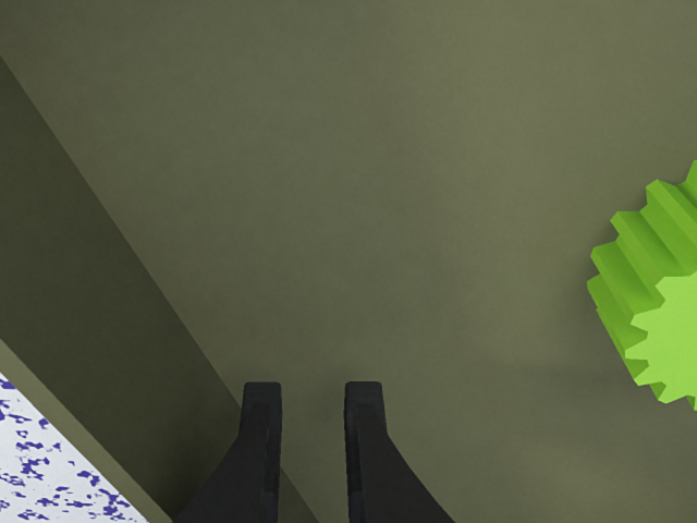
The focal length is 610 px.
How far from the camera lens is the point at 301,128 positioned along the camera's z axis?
0.335 ft

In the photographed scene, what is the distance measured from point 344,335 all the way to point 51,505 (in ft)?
0.357

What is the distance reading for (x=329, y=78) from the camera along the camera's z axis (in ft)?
0.319

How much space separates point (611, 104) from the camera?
10.2cm

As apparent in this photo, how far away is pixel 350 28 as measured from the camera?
0.304 feet

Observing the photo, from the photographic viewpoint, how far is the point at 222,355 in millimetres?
134

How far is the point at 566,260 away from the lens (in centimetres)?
12.1

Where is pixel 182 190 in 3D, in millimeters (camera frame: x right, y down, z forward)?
(-30, -13, 108)

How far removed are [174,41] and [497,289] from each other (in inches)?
3.00

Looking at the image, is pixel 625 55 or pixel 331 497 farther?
pixel 331 497

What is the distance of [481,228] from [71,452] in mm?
121

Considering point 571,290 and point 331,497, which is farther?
point 331,497

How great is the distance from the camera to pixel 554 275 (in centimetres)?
12.3

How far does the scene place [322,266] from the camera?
120 millimetres

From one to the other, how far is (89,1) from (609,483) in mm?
166

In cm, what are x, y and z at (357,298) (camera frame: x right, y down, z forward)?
(0.2, 0.7, 12.5)

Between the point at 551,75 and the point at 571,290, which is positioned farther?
the point at 571,290
